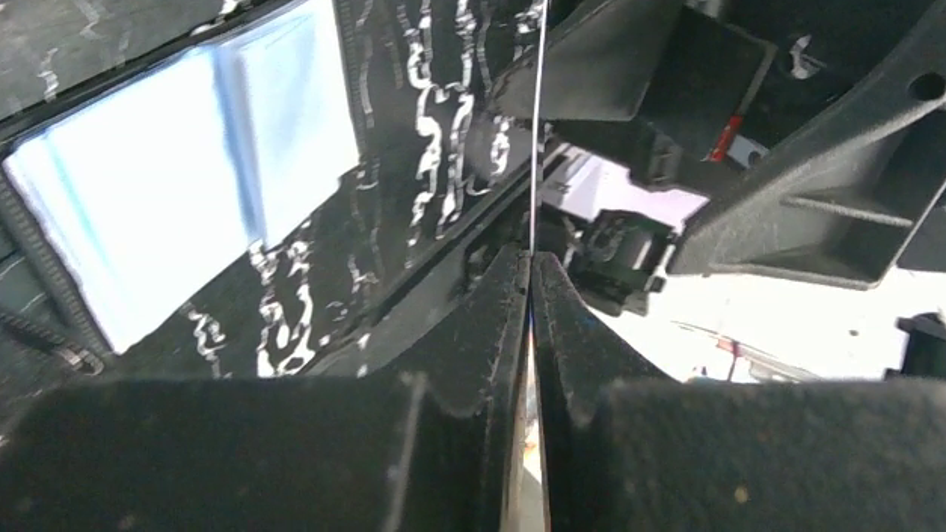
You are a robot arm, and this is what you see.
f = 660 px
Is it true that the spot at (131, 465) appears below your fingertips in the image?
yes
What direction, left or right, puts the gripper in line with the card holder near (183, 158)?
left
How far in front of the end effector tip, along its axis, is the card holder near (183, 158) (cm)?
~7.7 cm
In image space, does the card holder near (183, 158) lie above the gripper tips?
yes
